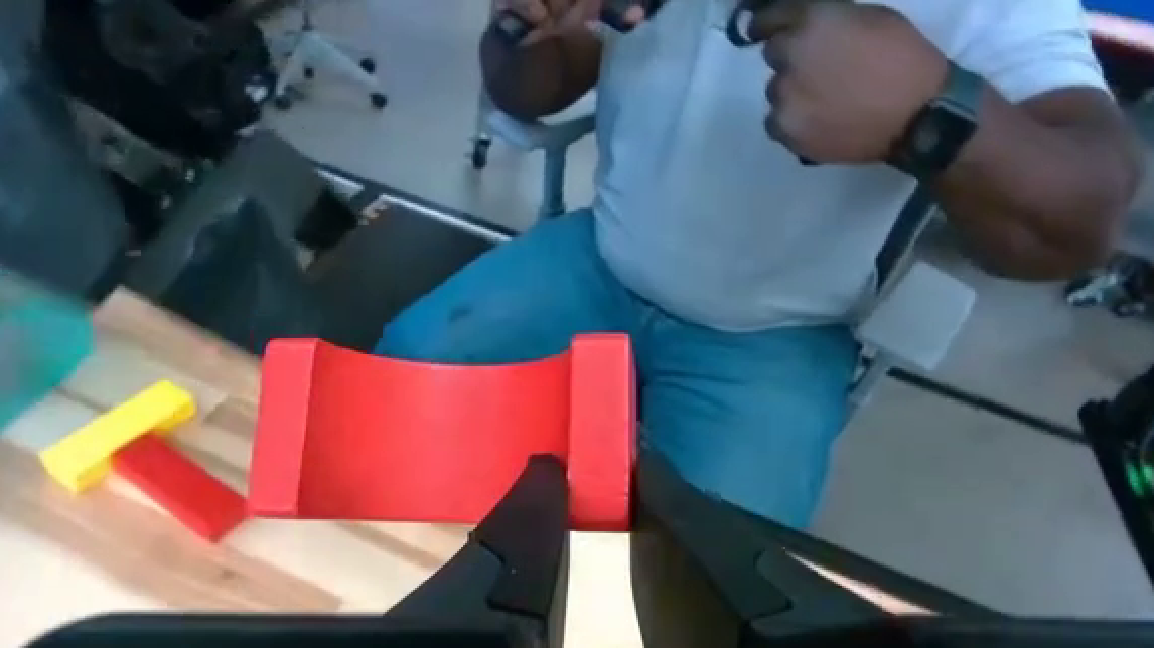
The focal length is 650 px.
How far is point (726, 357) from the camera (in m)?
0.845
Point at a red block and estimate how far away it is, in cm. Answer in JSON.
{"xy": [150, 463], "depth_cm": 35.3}
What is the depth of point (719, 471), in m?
0.766
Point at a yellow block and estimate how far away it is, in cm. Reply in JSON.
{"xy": [158, 409], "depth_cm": 37.9}
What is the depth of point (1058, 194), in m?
0.425
